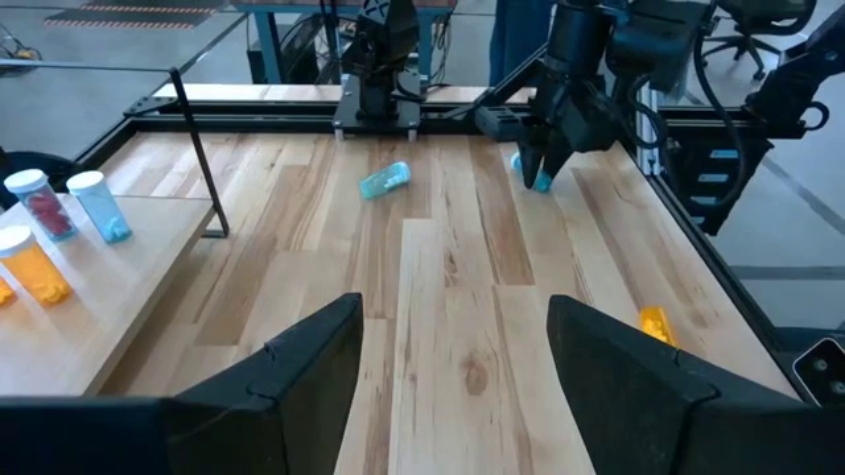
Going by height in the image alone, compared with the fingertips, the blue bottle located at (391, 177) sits higher.
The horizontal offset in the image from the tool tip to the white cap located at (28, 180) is 13.4in to the left.
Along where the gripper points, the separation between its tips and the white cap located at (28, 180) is 9.8in.
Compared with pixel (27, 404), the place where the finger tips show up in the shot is higher.
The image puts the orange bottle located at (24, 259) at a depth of 11.8in.
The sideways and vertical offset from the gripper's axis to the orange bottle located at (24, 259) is 11.6in to the left and 2.3in down.
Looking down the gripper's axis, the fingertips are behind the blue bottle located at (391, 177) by 16.5in.
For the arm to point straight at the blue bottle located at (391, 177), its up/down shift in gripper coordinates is 2.0in down.
